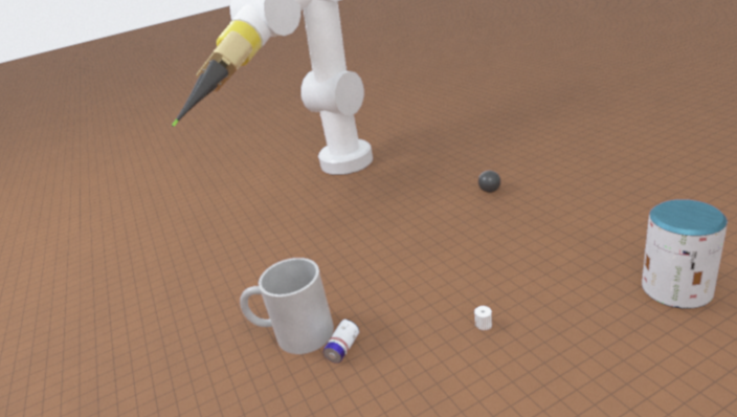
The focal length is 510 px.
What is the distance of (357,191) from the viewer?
1.02m

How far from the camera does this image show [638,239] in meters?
0.75

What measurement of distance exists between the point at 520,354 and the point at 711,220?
254mm

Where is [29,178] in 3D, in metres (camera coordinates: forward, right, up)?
(1.423, -0.964, 0.085)

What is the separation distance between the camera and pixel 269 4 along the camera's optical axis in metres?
0.89

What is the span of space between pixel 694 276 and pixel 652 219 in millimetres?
75

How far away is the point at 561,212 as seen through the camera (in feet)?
2.75

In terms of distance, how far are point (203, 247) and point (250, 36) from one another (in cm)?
38.5

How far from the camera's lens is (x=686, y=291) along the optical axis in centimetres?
60.5

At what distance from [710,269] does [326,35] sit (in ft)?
2.38

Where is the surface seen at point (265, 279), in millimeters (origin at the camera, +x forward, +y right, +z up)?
(657, -133, -91)

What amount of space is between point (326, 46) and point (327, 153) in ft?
0.77

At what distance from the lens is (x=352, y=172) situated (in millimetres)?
1091

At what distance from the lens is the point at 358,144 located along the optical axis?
1115 millimetres

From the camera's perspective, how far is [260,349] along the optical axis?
67.5 cm

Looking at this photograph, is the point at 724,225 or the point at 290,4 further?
the point at 290,4

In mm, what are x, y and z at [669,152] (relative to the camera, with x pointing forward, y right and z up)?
(946, 540, 101)

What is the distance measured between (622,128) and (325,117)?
60.6 centimetres

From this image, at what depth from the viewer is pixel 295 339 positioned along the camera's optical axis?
0.64 metres
